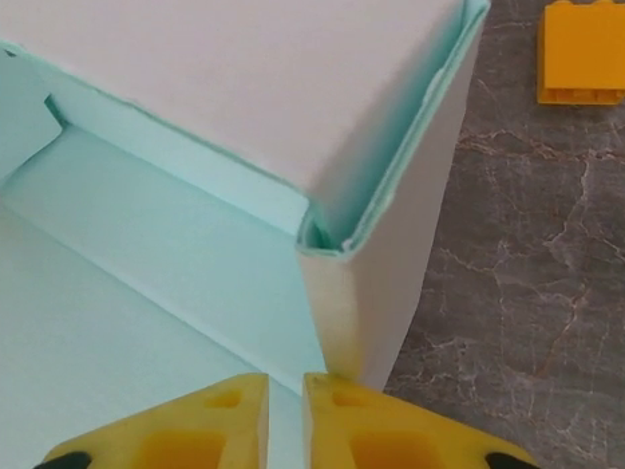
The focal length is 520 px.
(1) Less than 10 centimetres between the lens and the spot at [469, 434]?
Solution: Yes
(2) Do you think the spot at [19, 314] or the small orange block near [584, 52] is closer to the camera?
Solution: spot at [19, 314]
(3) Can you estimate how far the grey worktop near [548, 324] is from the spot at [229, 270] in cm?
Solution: 12.8
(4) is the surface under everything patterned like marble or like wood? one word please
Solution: marble
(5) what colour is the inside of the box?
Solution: the inside of the box is a pale mint green.
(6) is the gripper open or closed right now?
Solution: the gripper looks closed, or very nearly, with its two fingers almost touching.
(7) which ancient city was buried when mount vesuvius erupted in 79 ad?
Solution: pompeii was buried by that eruption, along with nearby towns like herculaneum.
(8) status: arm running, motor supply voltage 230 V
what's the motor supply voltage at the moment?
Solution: the motor supply voltage is 230 V.
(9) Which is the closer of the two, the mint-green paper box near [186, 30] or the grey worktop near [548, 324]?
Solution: mint-green paper box
